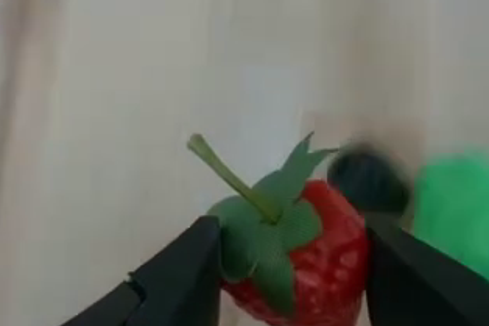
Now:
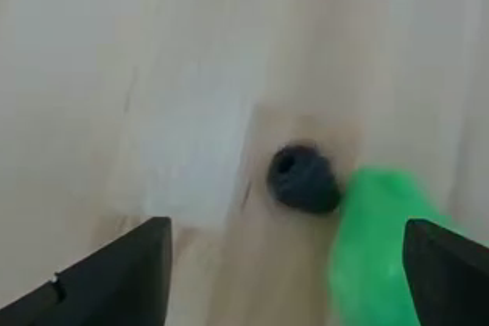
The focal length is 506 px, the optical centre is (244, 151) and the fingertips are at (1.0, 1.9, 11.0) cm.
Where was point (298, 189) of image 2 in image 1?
[362, 189]
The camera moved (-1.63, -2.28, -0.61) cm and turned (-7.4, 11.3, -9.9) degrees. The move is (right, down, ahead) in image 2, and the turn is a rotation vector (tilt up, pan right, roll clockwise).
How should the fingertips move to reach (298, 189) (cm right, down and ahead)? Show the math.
Same point in image 1: (362, 189)
Lens distortion: small
Corrected for the turn = (362, 189) rotated by (7.4, -11.3, 9.9) degrees = (258, 134)
Shift in y = 134 - 189 = -55 px
Pixels from centre = 134 - 151 = -17 px
Depth = (focal length * move down - pixels from centre * move ahead) / shift = (506 * (-2.28) - (-17) * (-0.61)) / (-55) = (-1153.68 - 10.37) / (-55) = -1164.05 / (-55) = 21.2 cm
Right of the camera = (x - centre x) * depth / focal length = (298 - 244) * 21.2 / 506 = 2.3 cm
Down from the camera = (y - centre y) * depth / focal length = (189 - 151) * 21.2 / 506 = 1.6 cm
Offset = (right, down, depth) - fingertips = (2.3, 1.6, 21.2) - (1.0, 1.9, 11.0) = (1.3, -0.3, 10.2) cm
Would closing now pinch that exact spot? no
